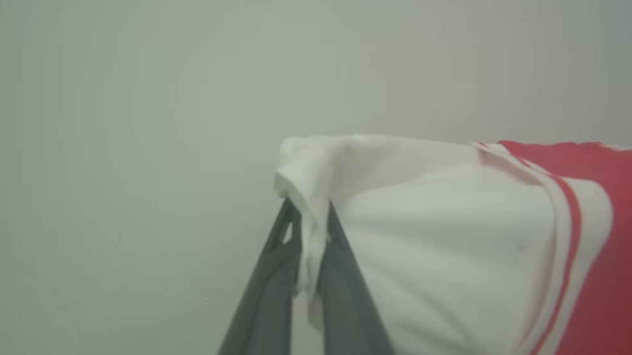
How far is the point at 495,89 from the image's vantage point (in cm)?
27.8

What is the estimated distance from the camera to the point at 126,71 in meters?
0.257

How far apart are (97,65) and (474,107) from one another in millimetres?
331

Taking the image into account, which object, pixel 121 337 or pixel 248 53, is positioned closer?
pixel 248 53

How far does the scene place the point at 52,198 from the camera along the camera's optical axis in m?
0.280

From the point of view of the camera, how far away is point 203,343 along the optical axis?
1.085 ft

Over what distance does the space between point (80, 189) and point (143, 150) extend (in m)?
0.072

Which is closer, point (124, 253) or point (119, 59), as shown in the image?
point (119, 59)

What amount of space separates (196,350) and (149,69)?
0.949ft

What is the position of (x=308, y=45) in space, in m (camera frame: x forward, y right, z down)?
(0.260, -0.007, -0.111)

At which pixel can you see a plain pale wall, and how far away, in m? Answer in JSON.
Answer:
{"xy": [106, 119], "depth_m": 0.266}

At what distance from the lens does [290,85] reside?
0.268 m

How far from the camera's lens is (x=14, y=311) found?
1.013ft

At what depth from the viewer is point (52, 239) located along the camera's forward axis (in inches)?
11.42

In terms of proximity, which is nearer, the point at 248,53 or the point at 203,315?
the point at 248,53

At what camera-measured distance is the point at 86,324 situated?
0.317 meters

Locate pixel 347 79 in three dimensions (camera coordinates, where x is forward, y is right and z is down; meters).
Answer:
(0.269, 0.027, -0.085)

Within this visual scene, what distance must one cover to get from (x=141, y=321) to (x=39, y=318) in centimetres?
10.8
